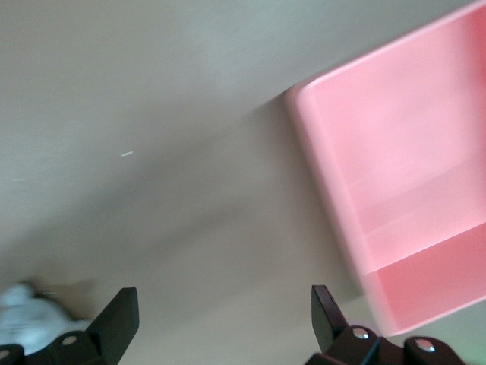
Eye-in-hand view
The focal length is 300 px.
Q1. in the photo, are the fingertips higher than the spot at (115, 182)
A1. No.

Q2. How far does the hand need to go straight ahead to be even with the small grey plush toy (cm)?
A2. 21.1 cm.

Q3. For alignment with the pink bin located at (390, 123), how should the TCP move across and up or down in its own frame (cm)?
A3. Right: 19.8 cm, up: 11.1 cm.

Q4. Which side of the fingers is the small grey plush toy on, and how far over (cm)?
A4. Left: 27.0 cm.

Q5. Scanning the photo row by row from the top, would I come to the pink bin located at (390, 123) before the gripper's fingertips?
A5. Yes.

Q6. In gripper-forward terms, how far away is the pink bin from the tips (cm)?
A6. 21.9 cm.

